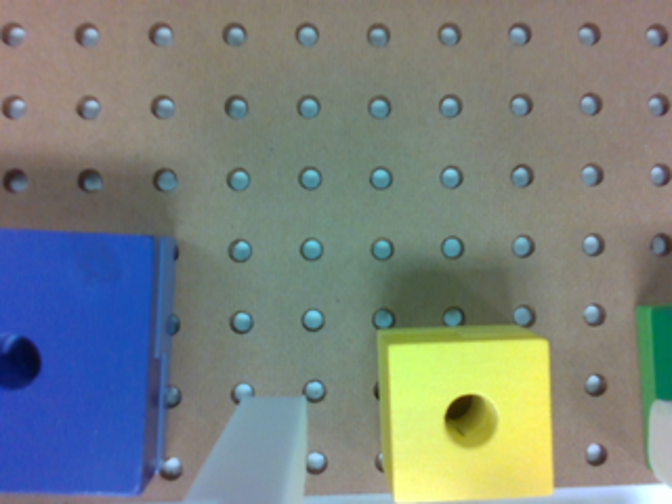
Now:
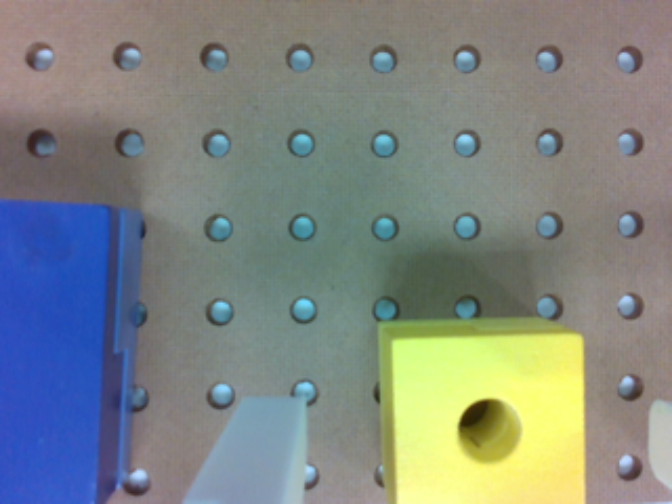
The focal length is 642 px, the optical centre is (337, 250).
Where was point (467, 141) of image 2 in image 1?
[451, 175]
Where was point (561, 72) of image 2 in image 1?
[532, 116]
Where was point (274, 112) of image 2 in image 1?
[286, 152]
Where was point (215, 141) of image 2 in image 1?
[237, 177]
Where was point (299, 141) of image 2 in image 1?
[308, 176]
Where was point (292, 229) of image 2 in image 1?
[303, 251]
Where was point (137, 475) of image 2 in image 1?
[171, 463]
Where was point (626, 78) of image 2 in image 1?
[588, 120]
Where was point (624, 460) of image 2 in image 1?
[592, 448]
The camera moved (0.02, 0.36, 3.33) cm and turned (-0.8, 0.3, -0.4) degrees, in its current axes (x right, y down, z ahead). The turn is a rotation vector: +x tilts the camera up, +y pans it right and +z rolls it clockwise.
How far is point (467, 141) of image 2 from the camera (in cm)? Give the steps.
Same point in image 1: (451, 175)
Lens distortion: small
Corrected for the turn = (451, 175) rotated by (0.8, -0.3, 0.4) degrees = (448, 167)
Disparity in y = 167 − 141 = 26 px
Pixels from centre = 167 − 250 = -83 px
Depth = (focal length × move down − pixels from centre × move ahead) ÷ disparity = (642 × 0.36 − (-83) × 3.33) ÷ 26 = (231.12 − (-276.39)) ÷ 26 = 507.51 ÷ 26 = 19.5 cm
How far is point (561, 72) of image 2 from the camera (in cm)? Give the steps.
Same point in image 1: (532, 116)
Lens distortion: small
Corrected for the turn = (532, 116) rotated by (0.8, -0.3, 0.4) degrees = (530, 108)
Disparity in y = 108 − 72 = 36 px
Pixels from centre = 108 − 250 = -142 px
Depth = (focal length × move down − pixels from centre × move ahead) ÷ disparity = (642 × 0.36 − (-142) × 3.33) ÷ 36 = (231.12 − (-472.86)) ÷ 36 = 703.98 ÷ 36 = 19.6 cm
